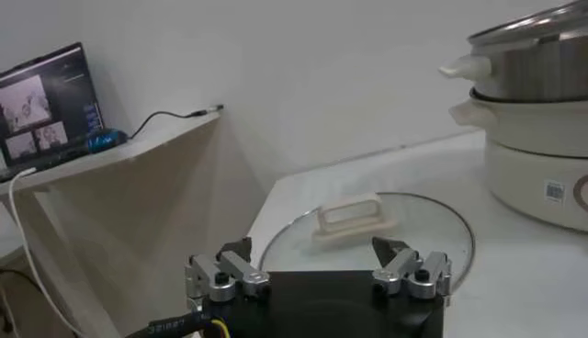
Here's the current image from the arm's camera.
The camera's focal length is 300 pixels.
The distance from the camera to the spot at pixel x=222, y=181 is 83.9 cm.
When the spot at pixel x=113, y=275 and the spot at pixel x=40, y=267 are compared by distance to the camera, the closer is the spot at pixel x=40, y=267.
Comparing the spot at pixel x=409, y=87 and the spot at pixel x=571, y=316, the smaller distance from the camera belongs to the spot at pixel x=571, y=316.
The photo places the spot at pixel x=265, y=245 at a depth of 48.9 cm.
